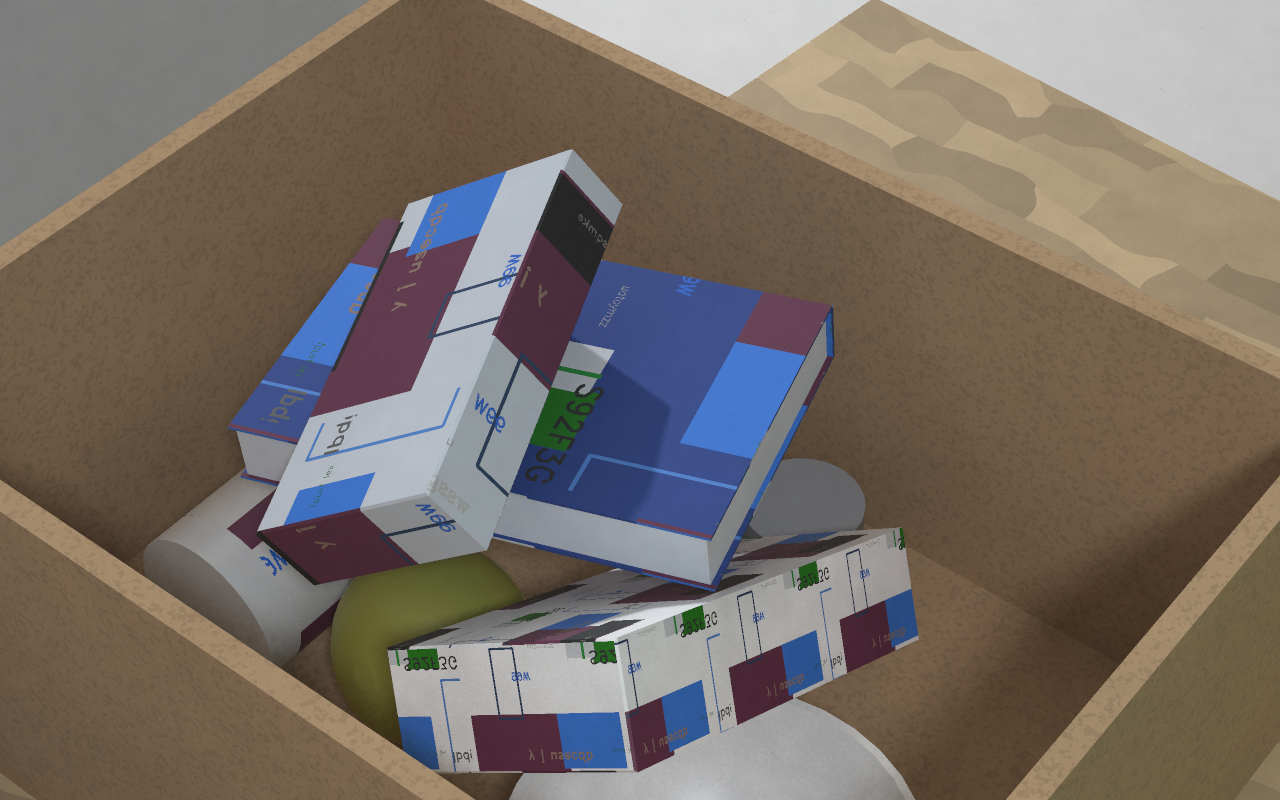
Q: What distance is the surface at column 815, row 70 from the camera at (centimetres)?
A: Looks like 117.8 cm.
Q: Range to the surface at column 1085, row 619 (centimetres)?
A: Maybe 90.7 cm.
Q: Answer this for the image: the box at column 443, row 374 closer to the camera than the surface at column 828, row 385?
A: yes
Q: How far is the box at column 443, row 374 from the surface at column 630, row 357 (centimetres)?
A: Approximately 8.4 cm.
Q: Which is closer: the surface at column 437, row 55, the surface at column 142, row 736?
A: The surface at column 142, row 736 is nearer the lens.
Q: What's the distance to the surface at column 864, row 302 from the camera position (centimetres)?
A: The camera is 88.6 cm from the surface at column 864, row 302.
